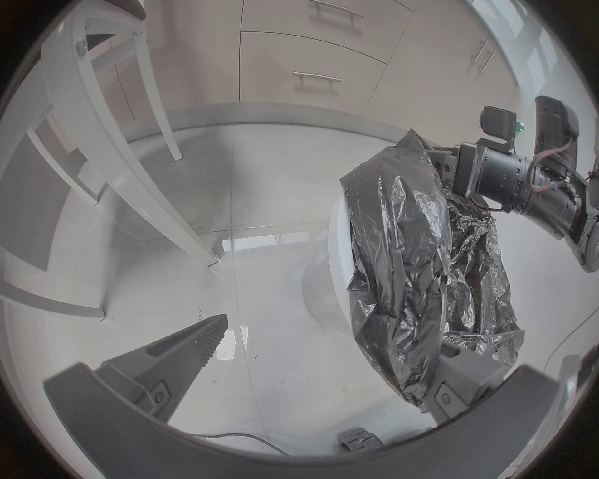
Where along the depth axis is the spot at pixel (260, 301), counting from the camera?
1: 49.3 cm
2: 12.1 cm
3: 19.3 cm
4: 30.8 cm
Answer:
4
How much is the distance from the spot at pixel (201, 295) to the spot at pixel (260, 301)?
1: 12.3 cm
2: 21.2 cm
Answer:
1
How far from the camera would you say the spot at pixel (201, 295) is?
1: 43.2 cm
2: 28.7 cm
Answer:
2
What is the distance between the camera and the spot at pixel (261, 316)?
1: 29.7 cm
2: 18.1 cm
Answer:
1
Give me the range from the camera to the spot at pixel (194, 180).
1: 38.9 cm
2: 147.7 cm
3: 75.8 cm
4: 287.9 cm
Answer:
1
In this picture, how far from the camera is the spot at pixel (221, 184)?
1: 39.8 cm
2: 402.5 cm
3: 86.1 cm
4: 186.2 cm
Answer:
1
